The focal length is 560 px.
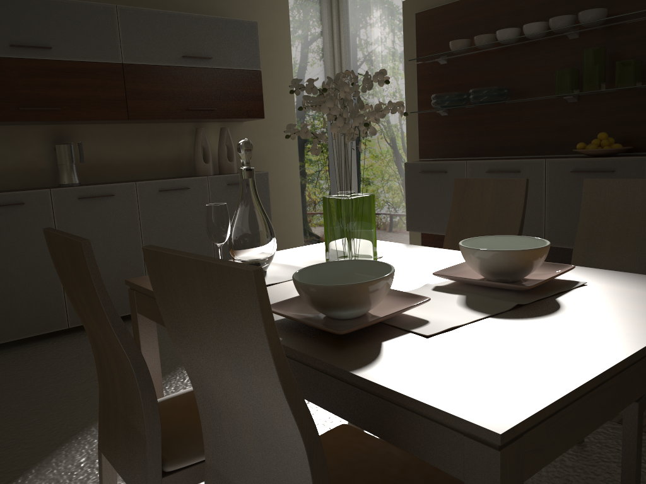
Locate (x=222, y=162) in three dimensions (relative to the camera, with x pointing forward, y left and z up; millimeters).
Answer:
(4660, 838, 665)

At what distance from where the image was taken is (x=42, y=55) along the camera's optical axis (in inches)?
143

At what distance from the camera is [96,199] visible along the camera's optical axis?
3.91 meters

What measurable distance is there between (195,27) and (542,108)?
263cm

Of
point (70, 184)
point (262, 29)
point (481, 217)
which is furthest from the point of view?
point (262, 29)

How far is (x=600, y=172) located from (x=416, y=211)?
4.90 ft

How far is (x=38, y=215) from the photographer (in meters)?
3.69

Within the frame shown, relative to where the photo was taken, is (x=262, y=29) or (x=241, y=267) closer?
(x=241, y=267)

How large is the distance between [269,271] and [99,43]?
2830mm

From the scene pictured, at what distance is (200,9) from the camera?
182 inches

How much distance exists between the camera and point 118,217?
402 centimetres

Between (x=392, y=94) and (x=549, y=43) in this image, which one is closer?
(x=549, y=43)

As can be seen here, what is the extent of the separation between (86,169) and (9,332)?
1279 mm

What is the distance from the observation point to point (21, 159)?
391 cm

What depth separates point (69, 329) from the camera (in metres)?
4.02

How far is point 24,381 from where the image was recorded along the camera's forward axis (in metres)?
3.09

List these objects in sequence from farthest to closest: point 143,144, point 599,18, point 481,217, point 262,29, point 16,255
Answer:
point 262,29
point 143,144
point 16,255
point 599,18
point 481,217

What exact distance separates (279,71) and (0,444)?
3810mm

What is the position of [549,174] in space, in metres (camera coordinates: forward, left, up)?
(3.59, -1.45, 0.43)

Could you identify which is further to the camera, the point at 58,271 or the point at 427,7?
the point at 427,7

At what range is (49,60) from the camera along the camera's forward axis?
3649 millimetres

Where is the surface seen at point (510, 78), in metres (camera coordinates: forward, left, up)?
(4.08, -1.37, 1.19)

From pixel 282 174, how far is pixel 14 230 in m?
2.40
